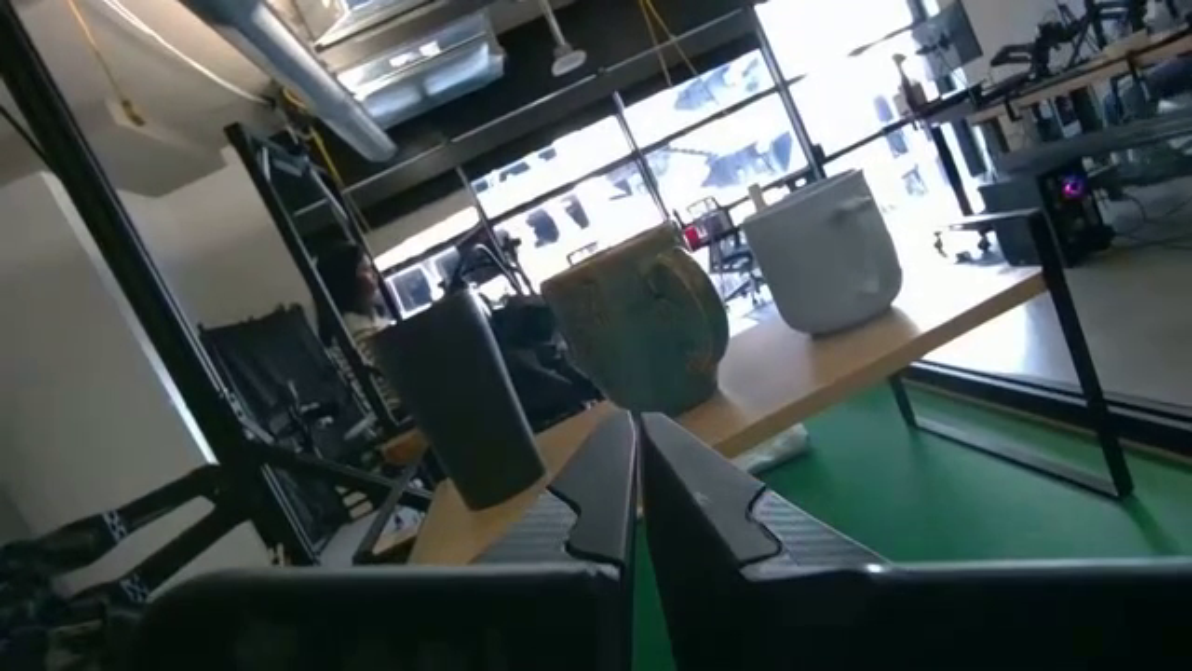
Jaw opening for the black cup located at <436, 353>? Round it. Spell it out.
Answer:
Three inches.
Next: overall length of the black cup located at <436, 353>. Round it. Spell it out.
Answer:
Five inches.
